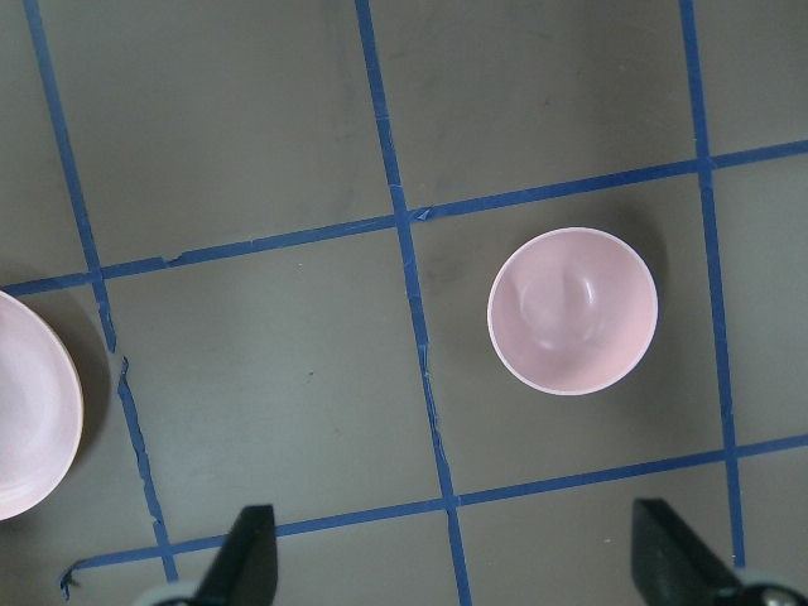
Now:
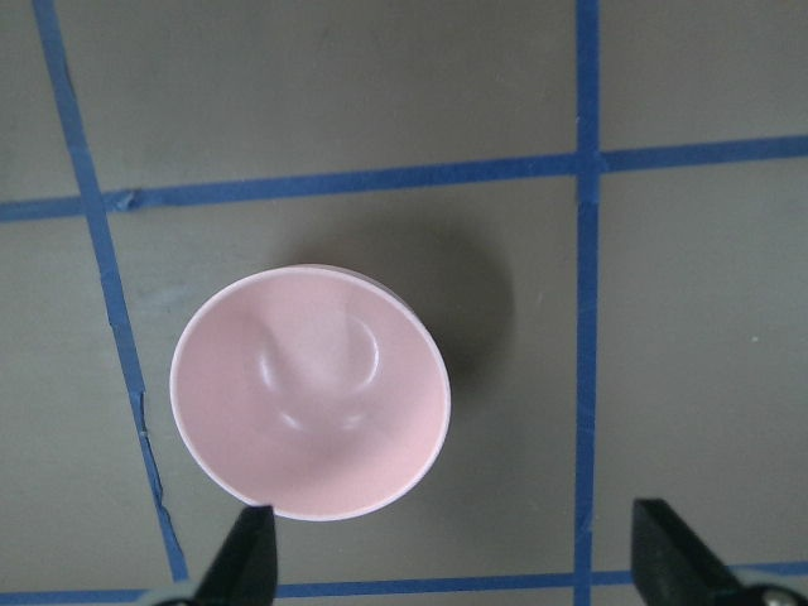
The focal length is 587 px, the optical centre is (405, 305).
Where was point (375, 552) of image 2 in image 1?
[585, 449]
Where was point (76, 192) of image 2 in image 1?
[391, 212]
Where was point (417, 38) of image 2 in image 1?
[599, 102]
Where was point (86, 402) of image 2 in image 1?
[387, 355]
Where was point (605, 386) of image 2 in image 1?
[730, 306]
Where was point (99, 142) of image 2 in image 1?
[408, 180]
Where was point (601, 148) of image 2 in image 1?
[711, 154]
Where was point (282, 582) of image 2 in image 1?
[519, 482]
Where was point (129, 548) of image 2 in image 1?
[409, 467]
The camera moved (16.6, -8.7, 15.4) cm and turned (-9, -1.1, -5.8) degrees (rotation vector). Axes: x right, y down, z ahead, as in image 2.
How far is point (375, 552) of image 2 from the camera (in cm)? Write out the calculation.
Match in image 1: (585, 449)
Lens distortion: small
Without the rotation = (585, 449) rotated by (9, 1.1, 5.8) degrees = (582, 372)
Shift in x = 582 - 375 = 207 px
Pixels from centre = 582 - 405 = 177 px
Depth = (focal length × move right - pixels from centre × move ahead) / shift = (587 × 16.6 - 177 × 15.4) / 207 = (9744.2 - 2725.8) / 207 = 7018.4 / 207 = 33.9 cm
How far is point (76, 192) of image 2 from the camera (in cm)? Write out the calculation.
Match in image 1: (391, 212)
Lens distortion: small
Without the rotation = (391, 212) rotated by (9, 1.1, 5.8) degrees = (417, 114)
Shift in x = 417 - 76 = 341 px
Pixels from centre = 417 - 405 = 12 px
Depth = (focal length × move right - pixels from centre × move ahead) / shift = (587 × 16.6 - 12 × 15.4) / 341 = (9744.2 - 184.8) / 341 = 9559.4 / 341 = 28.0 cm
